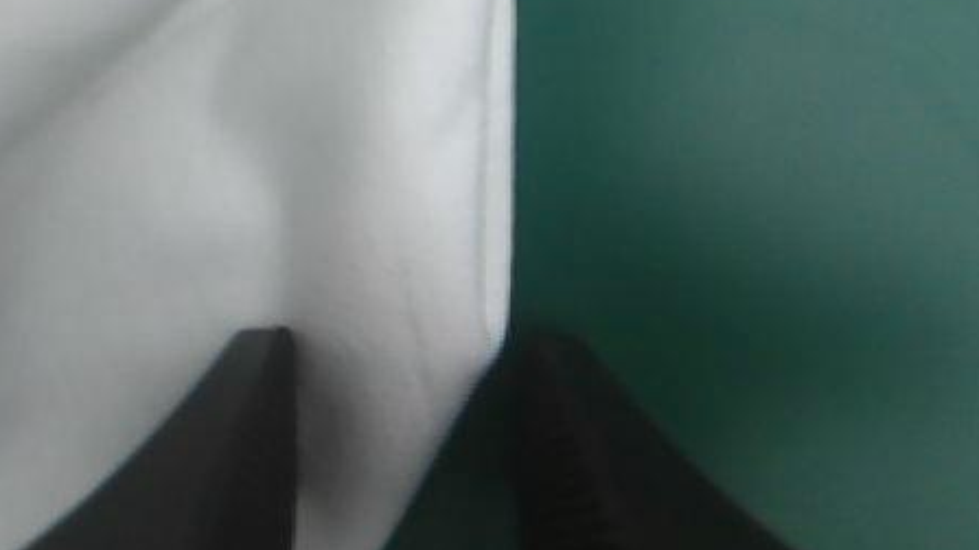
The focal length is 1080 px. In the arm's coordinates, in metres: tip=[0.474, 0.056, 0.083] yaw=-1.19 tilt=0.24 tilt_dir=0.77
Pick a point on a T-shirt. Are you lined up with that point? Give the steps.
T-shirt: at (27, 42)
Spot straight below the gripper: (408, 408)
Gap right in the picture ≈ -0.039 m
Gap up in the picture ≈ 0.042 m
Picture right, in the arm's axes = (cos(yaw), sin(yaw)) = (cos(-1.19), sin(-1.19)) = (0.372, -0.928)
Picture up, in the arm's axes = (-sin(yaw), cos(yaw)) = (0.928, 0.372)
Move = gap right × picture right + gap up × picture up = -0.039 × (0.372, -0.928) + 0.042 × (0.928, 0.372) = (0.024, 0.052) m
New position = tip + move = (0.474, 0.056) + (0.024, 0.052) = (0.498, 0.108) m
Distance to move = √(0.024² + 0.052²) = 0.057 m
Lined up (within 0.02 m)? 0.057 ≥ 0.02, so no
